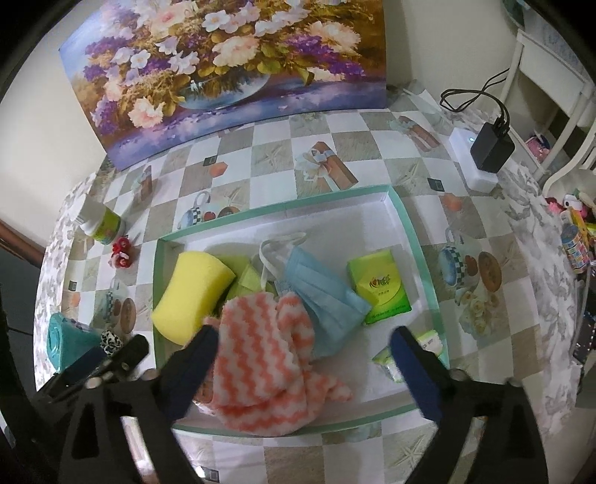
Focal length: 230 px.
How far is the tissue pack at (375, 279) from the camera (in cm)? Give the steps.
Actual size ≈ 6.2 cm
Opposite edges: (367, 254), (388, 317)
Size in pixels = √((388 − 367)² + (317 − 254)²) = 66 px
Distance = focal length × actual size ÷ size in pixels = 230 × 6.2 ÷ 66 = 21.6 cm
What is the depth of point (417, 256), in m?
0.210
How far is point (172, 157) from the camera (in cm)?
34.8
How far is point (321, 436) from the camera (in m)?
0.179
